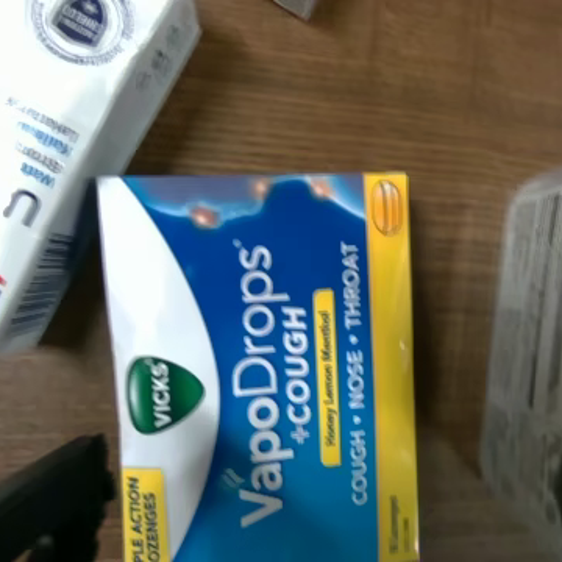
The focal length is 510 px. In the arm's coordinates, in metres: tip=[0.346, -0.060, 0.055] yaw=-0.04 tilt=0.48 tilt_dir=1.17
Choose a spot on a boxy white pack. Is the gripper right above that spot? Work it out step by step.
Boxy white pack: pixel (0, 94)
Spot straight below the gripper: (306, 407)
Offset right in the picture ≈ -0.070 m
Offset up in the picture ≈ 0.074 m
Picture right, in the arm's axes = (cos(yaw), sin(yaw)) = (cos(-0.04), sin(-0.04)) = (0.999, -0.040)
Picture up, in the arm's axes = (-sin(yaw), cos(yaw)) = (0.040, 0.999)
Move = offset right × picture right + offset up × picture up = -0.070 × (0.999, -0.040) + 0.074 × (0.040, 0.999) = (-0.067, 0.077) m
New position = tip + move = (0.346, -0.060) + (-0.067, 0.077) = (0.279, 0.017) m
Length of the move = √((-0.067)² + 0.077²) = 0.102 m
Lined up (within 0.02 m)? 0.102 ≥ 0.02, so no
